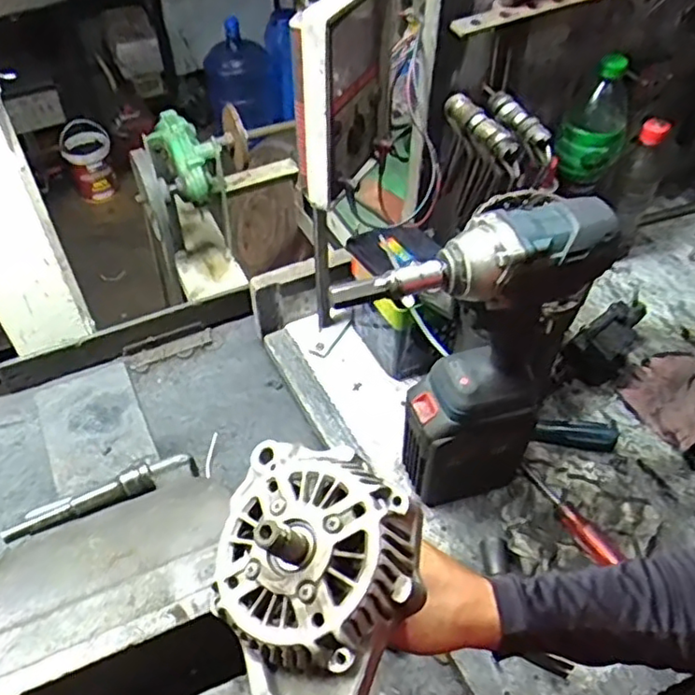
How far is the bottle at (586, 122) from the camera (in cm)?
77.7
